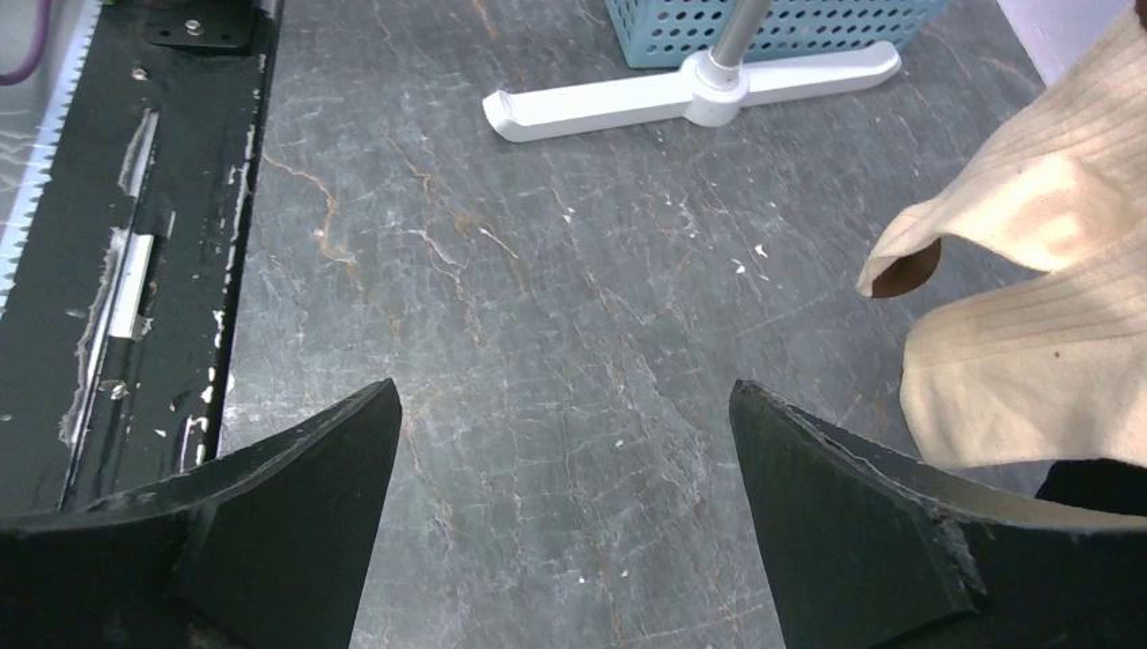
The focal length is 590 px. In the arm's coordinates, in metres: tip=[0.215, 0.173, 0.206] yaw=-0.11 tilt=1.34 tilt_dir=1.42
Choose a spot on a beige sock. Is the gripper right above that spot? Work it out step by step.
Beige sock: pixel (1025, 357)
Going straight down, the gripper lands at: (504, 510)
Gap right in the picture ≈ 0.204 m
Gap up in the picture ≈ 0.044 m
Picture right, in the arm's axes = (cos(yaw), sin(yaw)) = (cos(-0.11), sin(-0.11)) = (0.994, -0.110)
Picture up, in the arm's axes = (-sin(yaw), cos(yaw)) = (0.110, 0.994)
Move = gap right × picture right + gap up × picture up = 0.204 × (0.994, -0.110) + 0.044 × (0.110, 0.994) = (0.208, 0.021) m
Goal = tip + move = (0.215, 0.173) + (0.208, 0.021) = (0.423, 0.194) m
Distance to move = √(0.208² + 0.021²) = 0.209 m
Lined up (within 0.02 m)? 0.209 ≥ 0.02, so no
